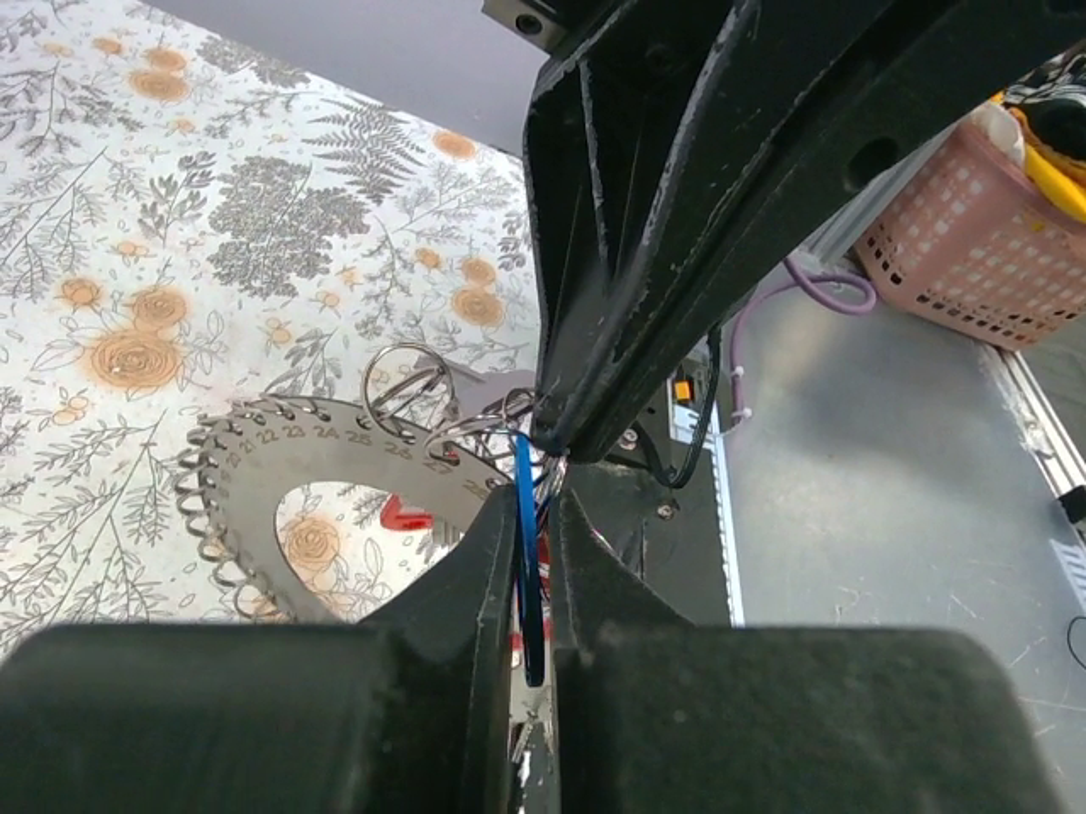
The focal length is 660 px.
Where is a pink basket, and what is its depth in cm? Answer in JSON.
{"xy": [971, 253], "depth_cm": 67.0}
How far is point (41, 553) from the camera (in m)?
0.28
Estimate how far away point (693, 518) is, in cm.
42.7
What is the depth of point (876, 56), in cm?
9.8
